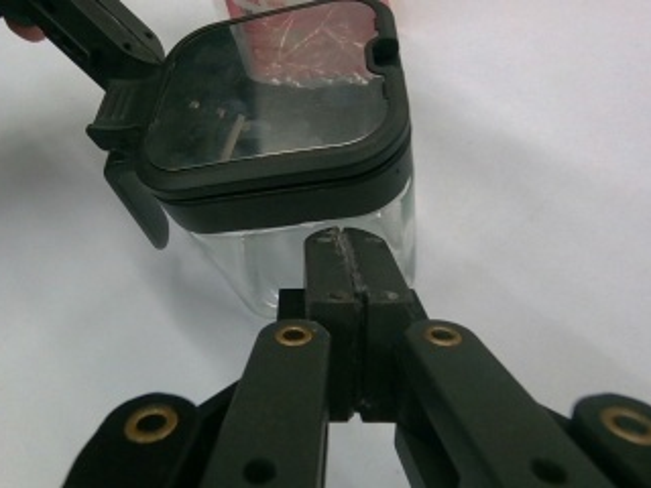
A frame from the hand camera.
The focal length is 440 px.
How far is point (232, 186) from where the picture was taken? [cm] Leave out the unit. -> 11.2
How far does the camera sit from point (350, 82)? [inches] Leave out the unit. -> 4.8
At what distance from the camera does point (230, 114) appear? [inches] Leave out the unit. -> 4.9
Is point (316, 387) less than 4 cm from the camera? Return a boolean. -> false
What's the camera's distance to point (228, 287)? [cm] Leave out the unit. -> 19.4
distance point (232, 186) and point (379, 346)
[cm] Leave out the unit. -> 5.8
